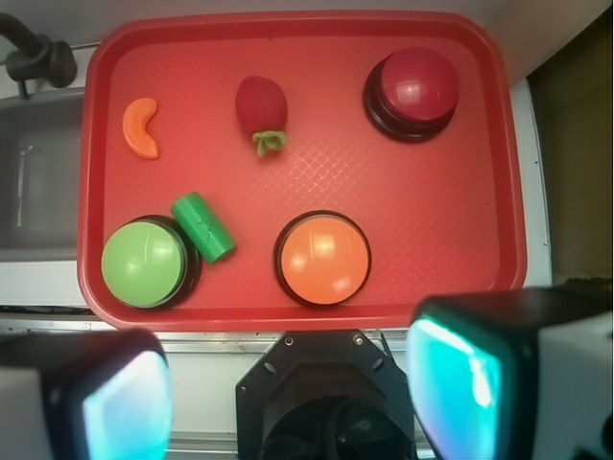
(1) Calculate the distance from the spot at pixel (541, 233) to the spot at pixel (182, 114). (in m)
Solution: 0.369 m.
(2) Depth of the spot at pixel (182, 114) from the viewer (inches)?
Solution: 11.8 in.
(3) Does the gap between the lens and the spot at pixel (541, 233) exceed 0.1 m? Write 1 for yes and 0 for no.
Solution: 1
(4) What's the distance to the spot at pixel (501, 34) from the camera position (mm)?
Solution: 286 mm.
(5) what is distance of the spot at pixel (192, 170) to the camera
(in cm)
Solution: 29.6 cm.
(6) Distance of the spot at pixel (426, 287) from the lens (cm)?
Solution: 28.6 cm.
